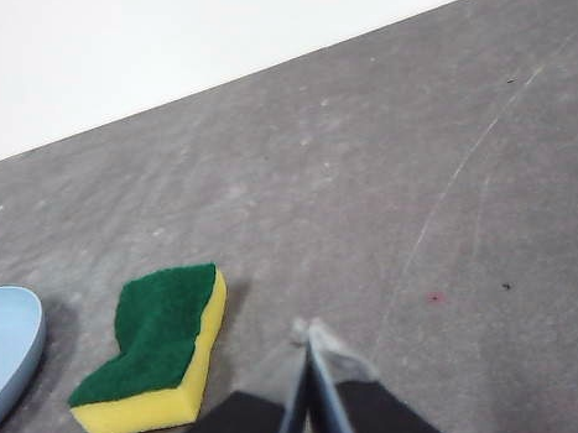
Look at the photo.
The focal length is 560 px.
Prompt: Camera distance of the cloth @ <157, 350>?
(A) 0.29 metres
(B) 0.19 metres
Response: (A)

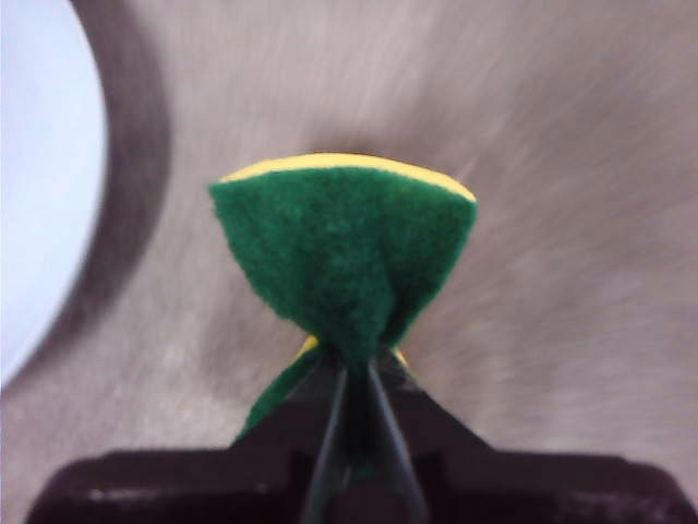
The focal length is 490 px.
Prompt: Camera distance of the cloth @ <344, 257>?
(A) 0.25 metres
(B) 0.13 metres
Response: (B)

